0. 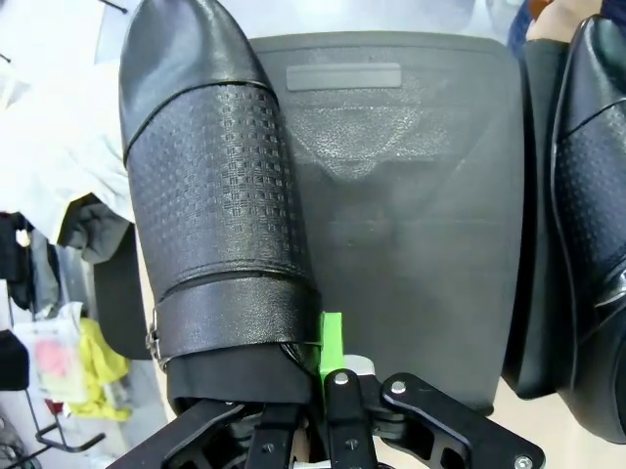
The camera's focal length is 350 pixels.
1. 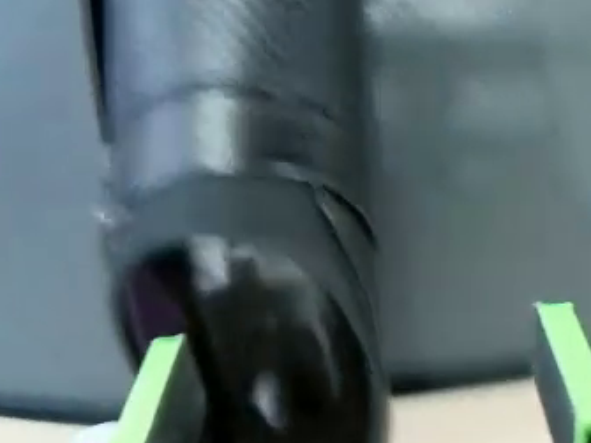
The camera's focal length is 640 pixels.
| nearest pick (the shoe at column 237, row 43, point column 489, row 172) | The shoe at column 237, row 43. |
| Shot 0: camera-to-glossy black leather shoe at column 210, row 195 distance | 4.6 inches. |
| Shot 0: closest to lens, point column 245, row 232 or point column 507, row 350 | Point column 245, row 232. |
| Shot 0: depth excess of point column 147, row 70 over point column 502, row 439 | 2.3 inches. |
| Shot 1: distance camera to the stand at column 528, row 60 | 8.2 inches. |
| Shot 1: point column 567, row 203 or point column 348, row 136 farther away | Point column 567, row 203. |
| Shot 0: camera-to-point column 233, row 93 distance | 4.8 inches. |
